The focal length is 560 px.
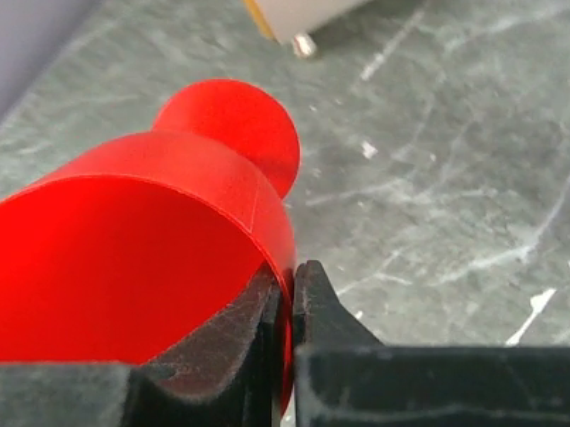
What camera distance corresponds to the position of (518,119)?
431 mm

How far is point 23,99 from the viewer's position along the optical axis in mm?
587

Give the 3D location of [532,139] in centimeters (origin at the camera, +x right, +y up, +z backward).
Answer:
(19.5, 5.8, -42.5)

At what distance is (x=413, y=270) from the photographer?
43.2 centimetres

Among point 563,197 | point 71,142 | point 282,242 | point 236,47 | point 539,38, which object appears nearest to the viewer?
point 282,242

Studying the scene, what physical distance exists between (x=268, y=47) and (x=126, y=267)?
0.366 metres

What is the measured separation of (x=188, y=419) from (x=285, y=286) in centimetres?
8.0

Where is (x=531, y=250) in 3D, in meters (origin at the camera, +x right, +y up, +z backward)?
(0.186, -0.028, -0.409)

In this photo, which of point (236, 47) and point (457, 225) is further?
point (236, 47)

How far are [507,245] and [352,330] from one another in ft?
1.170

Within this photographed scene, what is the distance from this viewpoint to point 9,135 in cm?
57.7

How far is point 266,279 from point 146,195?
2.85 inches

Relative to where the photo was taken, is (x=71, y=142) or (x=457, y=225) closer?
(x=457, y=225)

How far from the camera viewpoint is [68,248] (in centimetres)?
17.1

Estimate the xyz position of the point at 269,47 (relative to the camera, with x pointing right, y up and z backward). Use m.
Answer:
(-0.014, 0.152, -0.509)

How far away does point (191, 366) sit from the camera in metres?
0.081

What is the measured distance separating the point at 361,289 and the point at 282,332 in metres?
0.353

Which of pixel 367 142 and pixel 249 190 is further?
pixel 367 142

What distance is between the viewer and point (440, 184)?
0.439 metres

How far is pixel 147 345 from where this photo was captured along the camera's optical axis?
0.182 m

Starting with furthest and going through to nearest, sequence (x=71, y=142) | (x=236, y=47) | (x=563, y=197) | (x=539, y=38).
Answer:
(x=71, y=142) > (x=236, y=47) > (x=539, y=38) > (x=563, y=197)

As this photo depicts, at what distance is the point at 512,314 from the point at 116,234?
1.054 ft

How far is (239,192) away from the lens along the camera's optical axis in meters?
0.131
